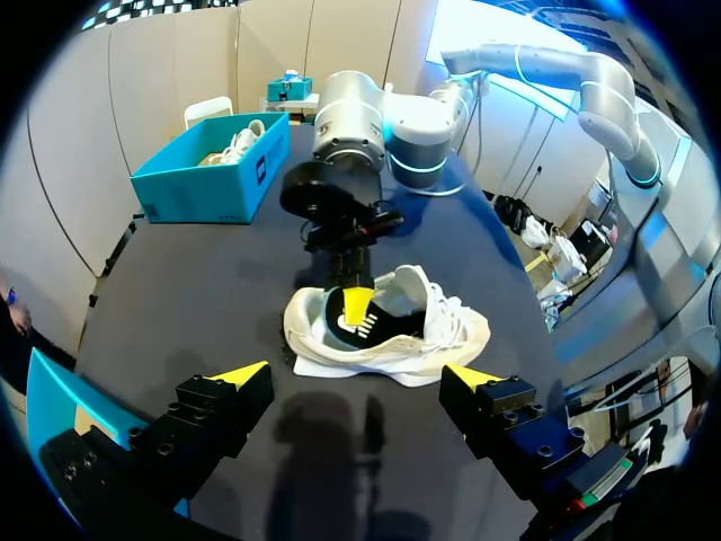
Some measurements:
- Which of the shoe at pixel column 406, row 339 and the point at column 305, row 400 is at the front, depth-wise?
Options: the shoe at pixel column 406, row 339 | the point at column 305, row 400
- the shoe at pixel column 406, row 339
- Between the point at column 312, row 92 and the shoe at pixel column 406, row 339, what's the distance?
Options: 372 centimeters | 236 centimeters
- 236 centimeters
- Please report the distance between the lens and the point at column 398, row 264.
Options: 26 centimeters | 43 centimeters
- 43 centimeters
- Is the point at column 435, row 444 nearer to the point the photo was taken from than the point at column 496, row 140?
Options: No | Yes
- Yes
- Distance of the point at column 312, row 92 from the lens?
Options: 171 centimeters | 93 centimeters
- 171 centimeters
